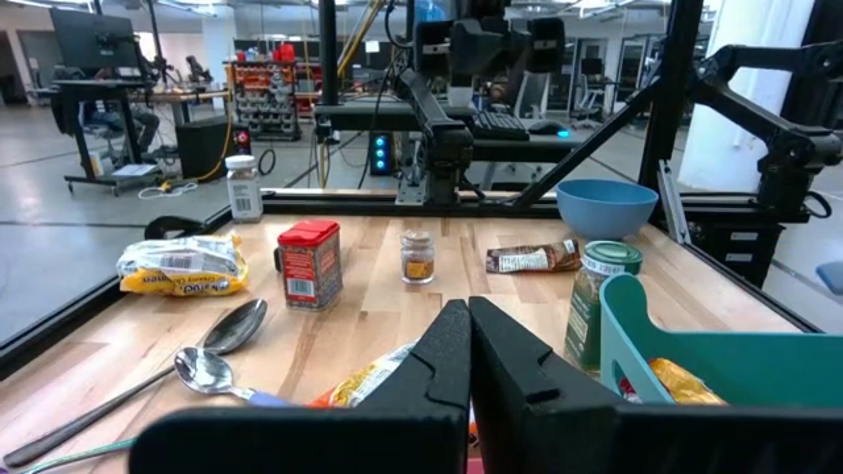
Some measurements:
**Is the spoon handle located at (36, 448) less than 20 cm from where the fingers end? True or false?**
False.

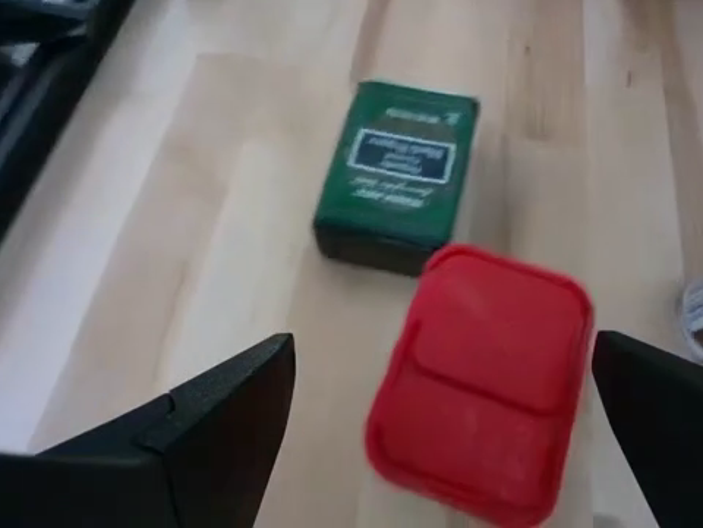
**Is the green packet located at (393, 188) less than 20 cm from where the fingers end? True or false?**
True.

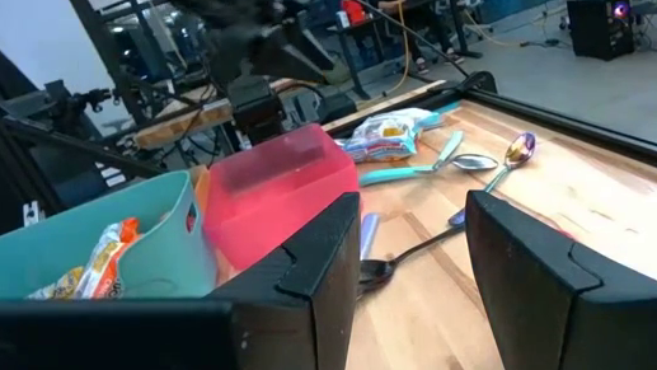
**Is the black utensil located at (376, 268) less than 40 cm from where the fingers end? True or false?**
True.

